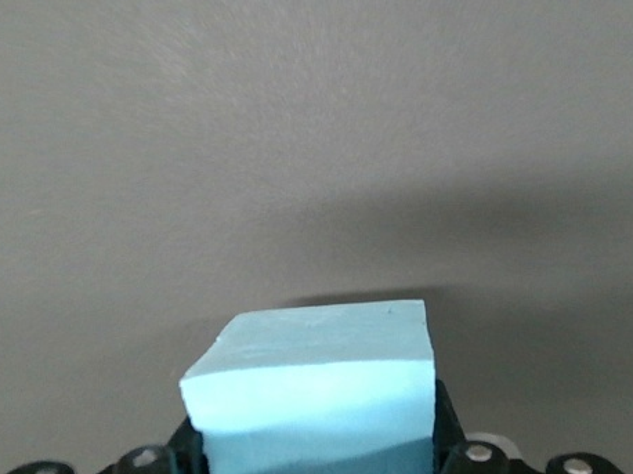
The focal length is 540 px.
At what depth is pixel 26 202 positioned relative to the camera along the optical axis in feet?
0.742

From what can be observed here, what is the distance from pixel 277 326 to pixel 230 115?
8.9 cm

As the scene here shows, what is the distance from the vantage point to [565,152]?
0.646ft

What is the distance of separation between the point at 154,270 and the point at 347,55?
0.379 feet

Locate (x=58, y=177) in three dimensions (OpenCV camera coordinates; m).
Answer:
(-0.103, -0.024, 0.223)

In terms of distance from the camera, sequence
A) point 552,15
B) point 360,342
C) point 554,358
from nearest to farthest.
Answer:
point 360,342 < point 552,15 < point 554,358

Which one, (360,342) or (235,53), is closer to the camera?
(360,342)

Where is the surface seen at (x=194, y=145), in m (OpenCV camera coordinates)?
(-0.048, -0.036, 0.214)

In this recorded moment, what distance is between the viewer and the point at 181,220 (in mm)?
220

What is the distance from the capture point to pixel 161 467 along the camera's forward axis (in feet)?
0.384

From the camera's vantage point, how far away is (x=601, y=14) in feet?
0.613

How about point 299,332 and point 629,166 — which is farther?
point 629,166

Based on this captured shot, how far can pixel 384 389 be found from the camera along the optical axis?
0.427 feet

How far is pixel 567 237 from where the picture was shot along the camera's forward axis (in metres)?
0.203

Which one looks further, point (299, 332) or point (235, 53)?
point (235, 53)

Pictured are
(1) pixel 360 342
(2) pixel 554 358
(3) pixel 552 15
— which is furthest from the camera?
(2) pixel 554 358

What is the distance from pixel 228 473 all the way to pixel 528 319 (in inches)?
5.24

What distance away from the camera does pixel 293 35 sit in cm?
20.2

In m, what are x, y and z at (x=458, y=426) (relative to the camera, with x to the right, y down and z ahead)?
(0.035, 0.047, 0.130)

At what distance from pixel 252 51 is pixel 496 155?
101 mm

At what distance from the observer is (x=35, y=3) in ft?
0.693

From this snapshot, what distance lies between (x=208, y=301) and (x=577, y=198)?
0.153m

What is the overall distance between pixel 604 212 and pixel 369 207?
9.2 cm
